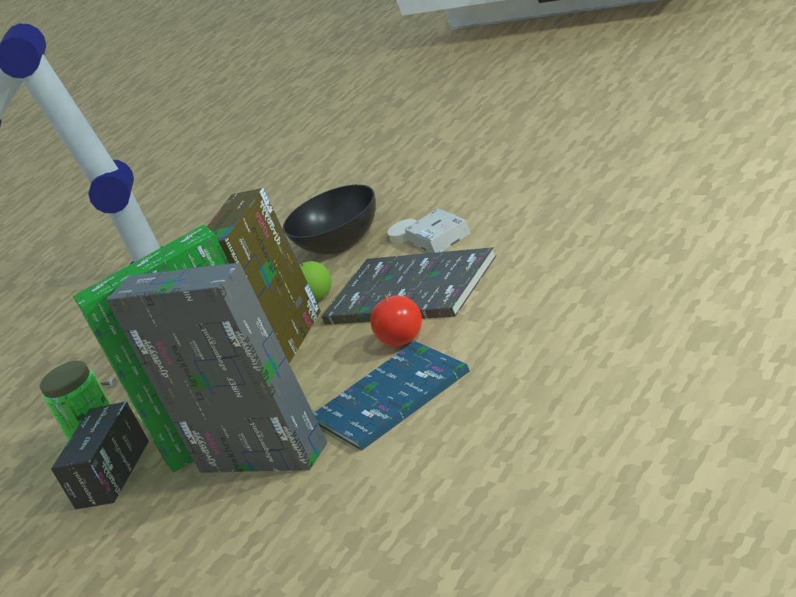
**Question:** What distance is the box near (x=100, y=455) from the camera at, in m? Digits only.
**Answer:** 2.01

**Question:** how far away is the book near (x=413, y=281) from the camera in this shot
In m, please. Digits only.
**Answer:** 2.21

**Question:** Where along the depth axis is the bowl near (x=330, y=217), counting from the camera, in m? Digits only.
**Answer:** 2.51

**Question:** Give the depth of the point at (x=414, y=354) relative to the camera. In m, please. Digits only.
**Answer:** 2.03

**Question:** distance from camera to the point at (x=277, y=319), in m? Digits only.
**Answer:** 2.16

**Question:** If I'm looking through this camera, how far away is the point at (x=447, y=539), in m? Digits only.
**Answer:** 1.68

